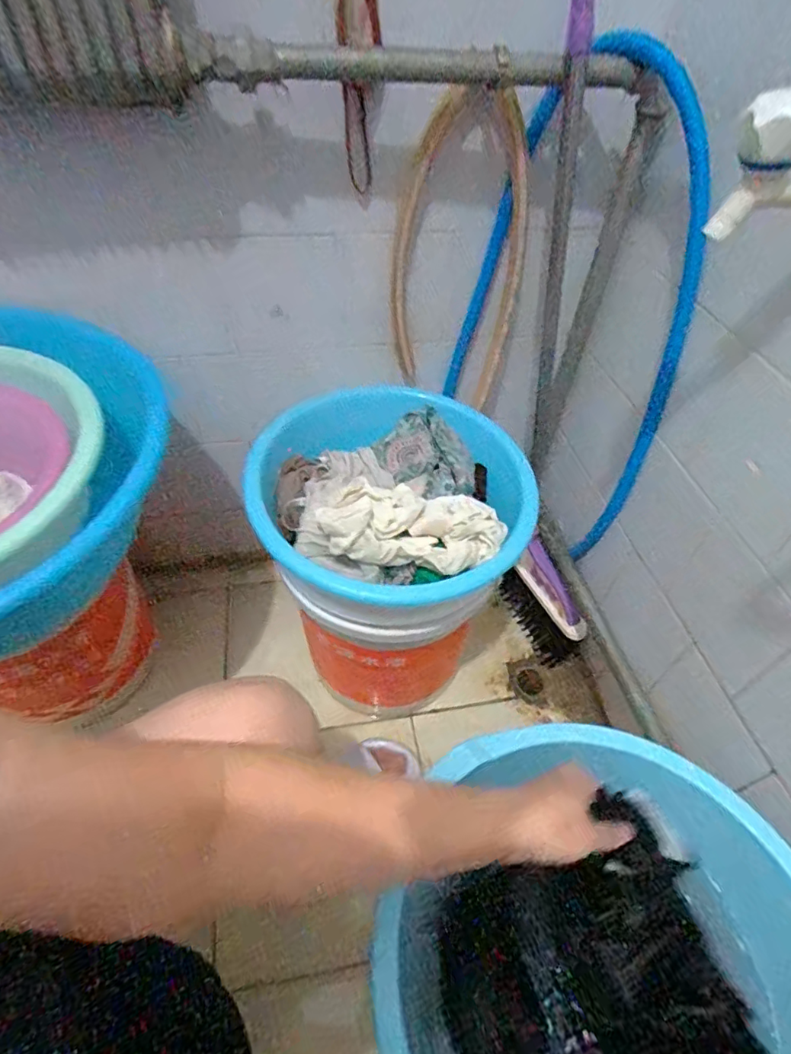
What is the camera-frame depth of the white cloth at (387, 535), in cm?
59.1
